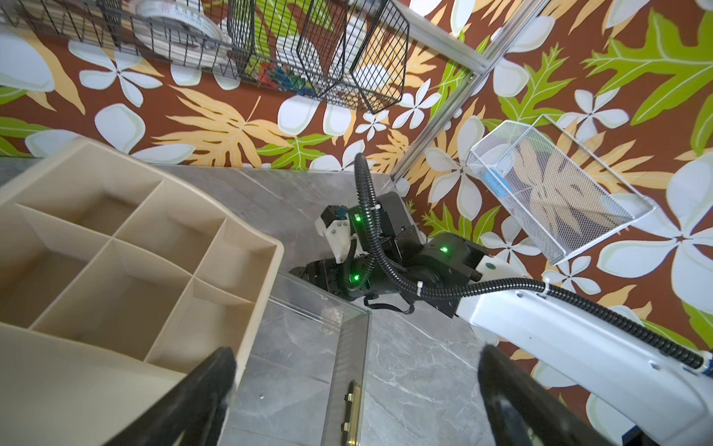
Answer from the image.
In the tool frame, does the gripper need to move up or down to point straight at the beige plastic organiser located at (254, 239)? down
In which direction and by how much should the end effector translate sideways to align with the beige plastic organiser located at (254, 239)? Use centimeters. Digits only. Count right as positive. -9.1
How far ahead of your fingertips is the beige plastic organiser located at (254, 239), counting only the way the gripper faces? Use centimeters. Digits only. 13.3
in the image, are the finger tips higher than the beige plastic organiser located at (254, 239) no
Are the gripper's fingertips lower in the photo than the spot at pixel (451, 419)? no
